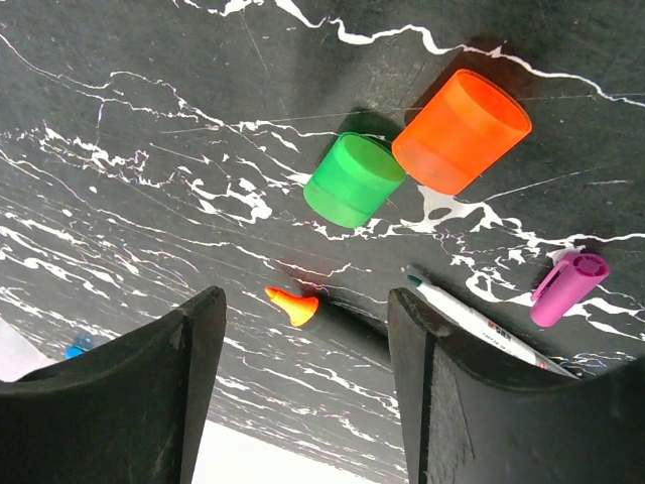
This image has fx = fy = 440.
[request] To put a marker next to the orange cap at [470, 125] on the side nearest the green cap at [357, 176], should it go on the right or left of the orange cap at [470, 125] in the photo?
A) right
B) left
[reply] B
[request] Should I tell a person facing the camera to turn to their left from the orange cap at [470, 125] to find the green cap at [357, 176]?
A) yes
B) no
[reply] B
